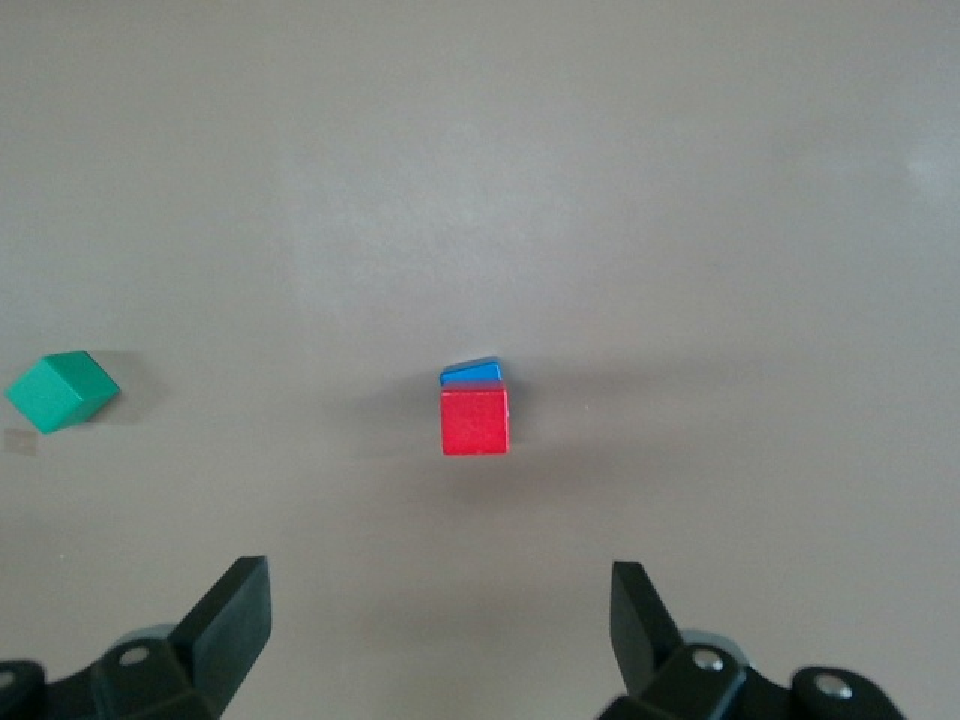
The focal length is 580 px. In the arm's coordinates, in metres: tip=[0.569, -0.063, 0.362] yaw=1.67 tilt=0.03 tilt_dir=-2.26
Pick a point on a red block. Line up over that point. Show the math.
Red block: at (474, 416)
Going straight down, the gripper lands at: (472, 407)
Error right in the picture ≈ 0.001 m
Error up in the picture ≈ -0.007 m
Picture right, in the arm's axes = (cos(yaw), sin(yaw)) = (cos(1.67), sin(1.67)) = (-0.099, 0.995)
Picture up, in the arm's axes = (-sin(yaw), cos(yaw)) = (-0.995, -0.099)
Move = error right * picture right + error up * picture up = 0.001 * (-0.099, 0.995) + (-0.007) * (-0.995, -0.099) = (0.007, 0.002) m
New position = tip + move = (0.569, -0.063) + (0.007, 0.002) = (0.576, -0.061) m
Length of the move = sqrt(0.007^2 + 0.002^2) = 0.007 m
Lined up before the move (within 0.02 m)? 0.007 < 0.02, so yes
